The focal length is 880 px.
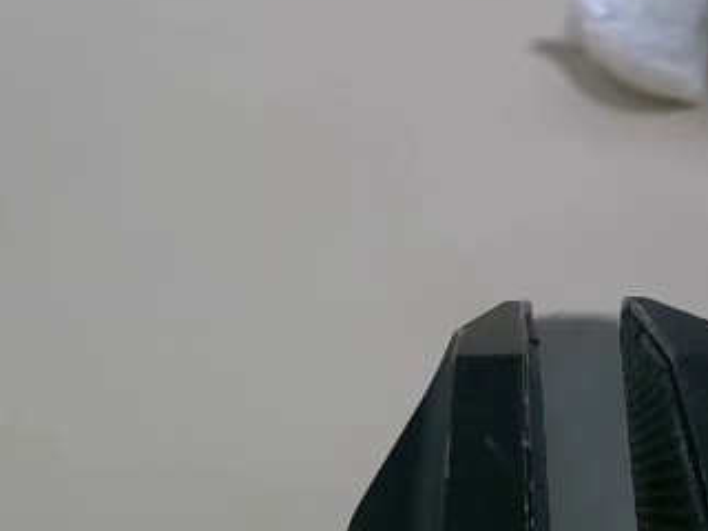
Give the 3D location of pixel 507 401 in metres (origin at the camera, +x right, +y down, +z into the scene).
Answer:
(0.013, 0.011, 0.071)

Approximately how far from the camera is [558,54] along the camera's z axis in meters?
0.359

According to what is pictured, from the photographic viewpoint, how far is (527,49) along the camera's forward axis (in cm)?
36.4

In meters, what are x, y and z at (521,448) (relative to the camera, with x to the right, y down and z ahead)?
(0.013, 0.014, 0.065)

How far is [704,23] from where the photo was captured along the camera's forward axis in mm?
332

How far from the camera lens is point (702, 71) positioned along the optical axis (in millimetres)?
320

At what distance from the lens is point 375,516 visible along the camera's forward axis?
0.067 meters

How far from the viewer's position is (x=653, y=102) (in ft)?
1.061

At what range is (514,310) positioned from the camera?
0.294 feet

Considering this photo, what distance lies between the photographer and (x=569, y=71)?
0.347m

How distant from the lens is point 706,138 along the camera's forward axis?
0.303 metres
